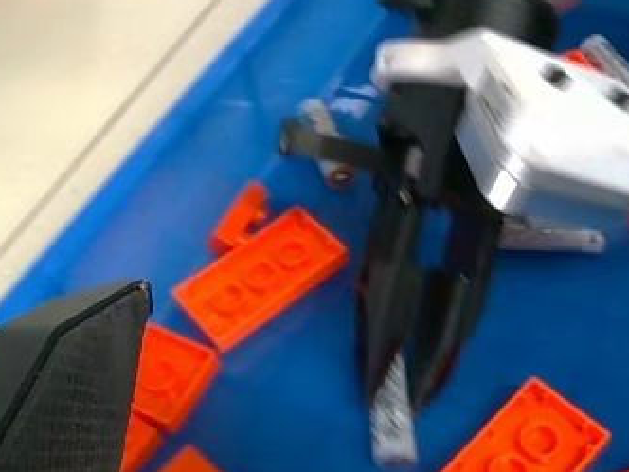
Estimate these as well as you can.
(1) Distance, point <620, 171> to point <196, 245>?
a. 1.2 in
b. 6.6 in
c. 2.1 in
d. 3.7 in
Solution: b
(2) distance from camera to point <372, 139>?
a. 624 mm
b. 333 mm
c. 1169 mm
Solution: b
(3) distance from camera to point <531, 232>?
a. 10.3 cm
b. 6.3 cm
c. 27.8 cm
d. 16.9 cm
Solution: c
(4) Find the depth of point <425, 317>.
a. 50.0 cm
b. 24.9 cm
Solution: b
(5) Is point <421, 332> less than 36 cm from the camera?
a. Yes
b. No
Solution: a
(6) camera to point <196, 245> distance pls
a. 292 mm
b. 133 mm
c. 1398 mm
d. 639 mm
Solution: a
